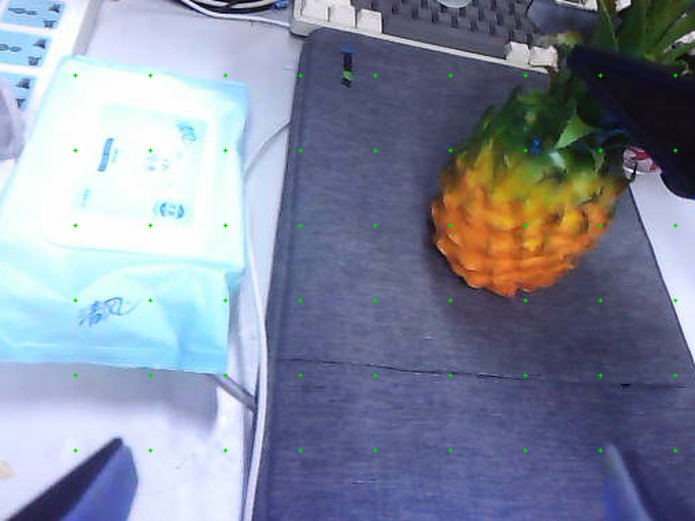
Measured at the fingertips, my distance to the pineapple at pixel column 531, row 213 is 0.261 m.
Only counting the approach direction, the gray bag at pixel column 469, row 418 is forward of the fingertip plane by 0.171 m.
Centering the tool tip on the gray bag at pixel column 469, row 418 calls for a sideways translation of 0.031 m to the right.
